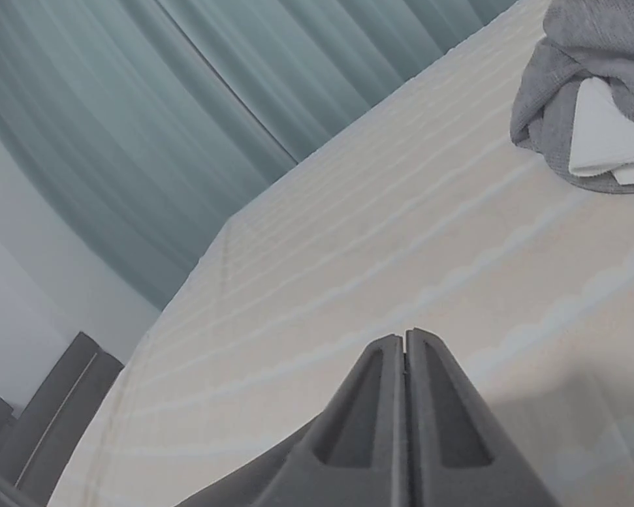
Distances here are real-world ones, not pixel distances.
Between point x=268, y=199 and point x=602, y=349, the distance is 44 in.
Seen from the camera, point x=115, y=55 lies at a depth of 53 in.
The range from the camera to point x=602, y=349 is 5 in.
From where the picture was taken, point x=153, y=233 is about 80 in away.
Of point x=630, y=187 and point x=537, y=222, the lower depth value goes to point x=630, y=187.
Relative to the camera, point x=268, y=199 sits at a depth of 46 in.
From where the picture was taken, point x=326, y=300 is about 16 in away.
